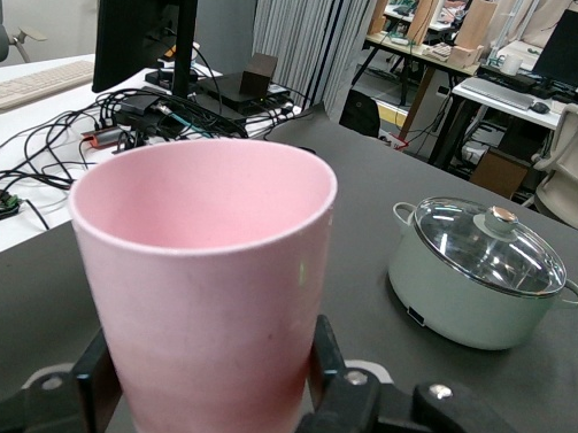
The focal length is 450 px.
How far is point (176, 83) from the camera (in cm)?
111.6
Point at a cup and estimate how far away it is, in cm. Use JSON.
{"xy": [202, 234], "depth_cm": 15.4}
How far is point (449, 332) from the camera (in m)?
0.68
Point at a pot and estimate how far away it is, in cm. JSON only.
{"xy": [476, 277], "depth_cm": 62.2}
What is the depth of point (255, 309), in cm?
9.6
